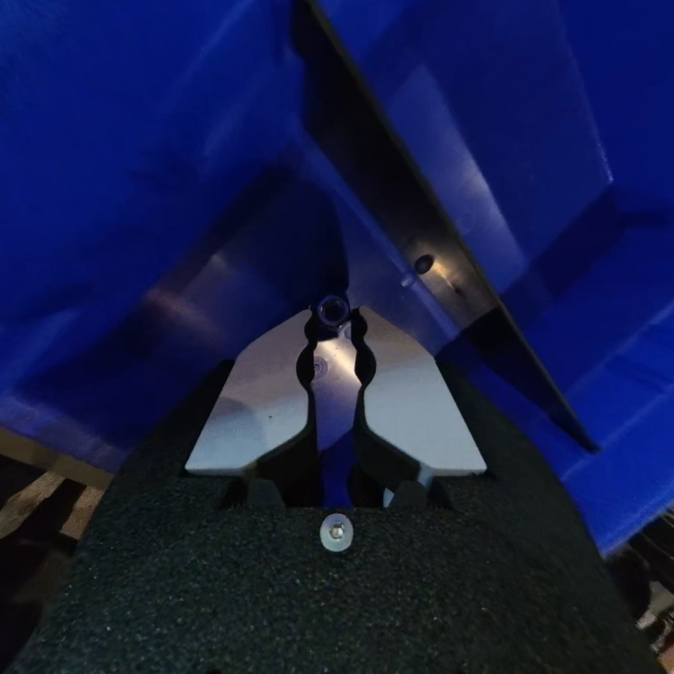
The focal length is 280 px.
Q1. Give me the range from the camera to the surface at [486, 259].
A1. The depth is 17.3 cm.

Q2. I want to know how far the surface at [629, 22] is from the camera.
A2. It's about 12.1 cm away.

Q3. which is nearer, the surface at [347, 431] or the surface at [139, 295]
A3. It looks like the surface at [139, 295] is nearer.

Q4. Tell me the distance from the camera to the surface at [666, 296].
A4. The surface at [666, 296] sits about 15.4 cm away.

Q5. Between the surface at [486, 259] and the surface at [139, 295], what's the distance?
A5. roughly 18.9 cm

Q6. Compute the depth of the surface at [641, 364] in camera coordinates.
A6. That's 14.5 cm.

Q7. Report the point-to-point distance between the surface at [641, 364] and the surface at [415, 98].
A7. Close to 17.4 cm.

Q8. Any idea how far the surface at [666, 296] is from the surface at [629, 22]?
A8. roughly 12.9 cm

